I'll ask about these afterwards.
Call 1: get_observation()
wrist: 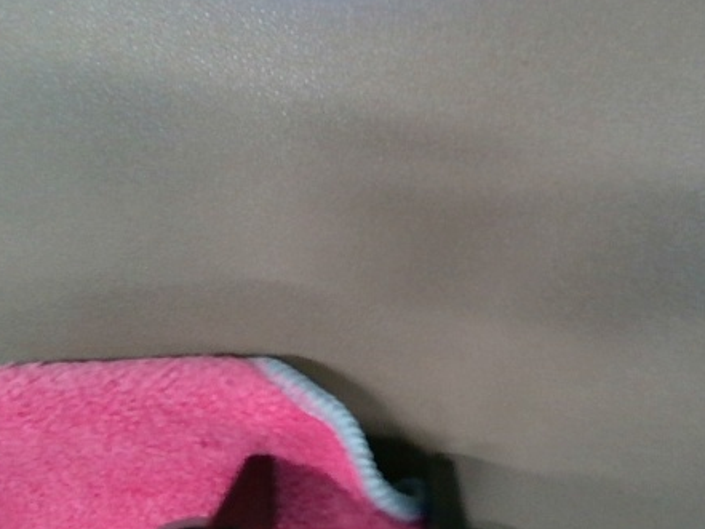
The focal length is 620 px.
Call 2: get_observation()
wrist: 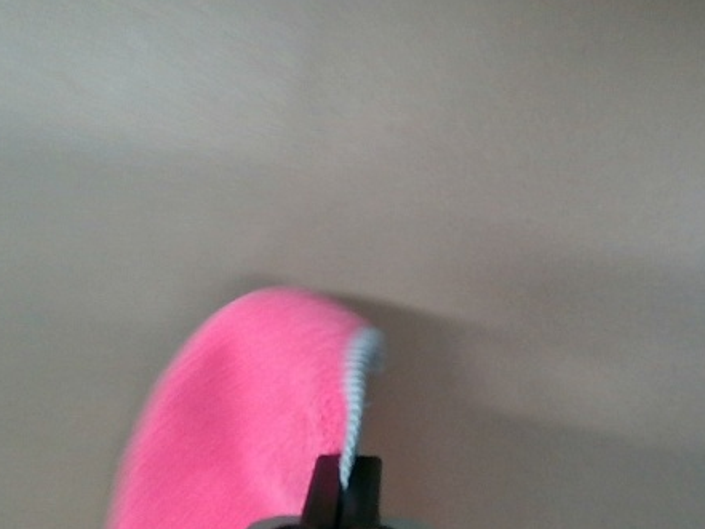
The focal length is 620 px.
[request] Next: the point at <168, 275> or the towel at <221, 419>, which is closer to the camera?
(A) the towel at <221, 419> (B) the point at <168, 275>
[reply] (A) the towel at <221, 419>
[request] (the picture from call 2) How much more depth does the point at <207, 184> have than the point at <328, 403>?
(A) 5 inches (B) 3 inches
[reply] (B) 3 inches
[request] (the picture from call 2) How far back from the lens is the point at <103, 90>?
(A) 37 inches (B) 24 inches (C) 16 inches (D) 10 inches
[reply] (D) 10 inches
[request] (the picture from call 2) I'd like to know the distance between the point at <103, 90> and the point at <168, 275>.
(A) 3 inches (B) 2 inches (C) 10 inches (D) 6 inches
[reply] (A) 3 inches
